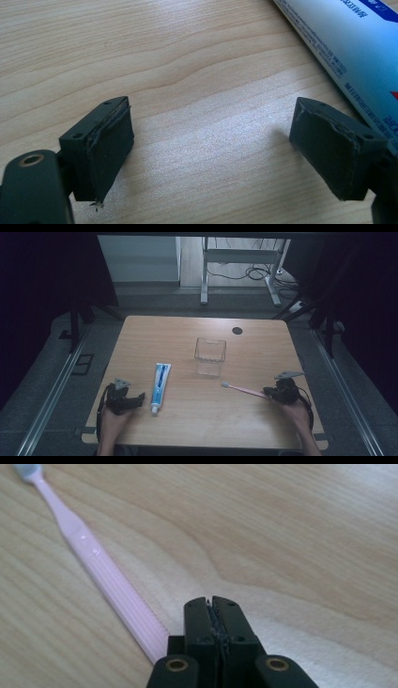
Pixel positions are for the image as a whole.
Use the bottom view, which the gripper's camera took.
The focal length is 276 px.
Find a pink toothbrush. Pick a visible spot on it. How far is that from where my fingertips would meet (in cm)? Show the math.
Where the fingertips would meet: at (207, 620), depth ≈ 11.2 cm
Pink toothbrush: at (100, 572), depth ≈ 13.4 cm
Forward = object depth - fingertip depth = 13.4 - 11.2 = 2.2 cm
Right of the fingertips ≈ -5.0 cm
Down from the fingertips ≈ -2.2 cm
Distance = sqrt(forward^2 + right^2 + down^2) = sqrt(2.2^2 + (-5.0)^2 + (-2.2)^2) = 5.9 cm
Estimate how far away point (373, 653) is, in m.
0.108
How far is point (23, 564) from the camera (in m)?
0.140
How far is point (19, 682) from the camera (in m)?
0.117
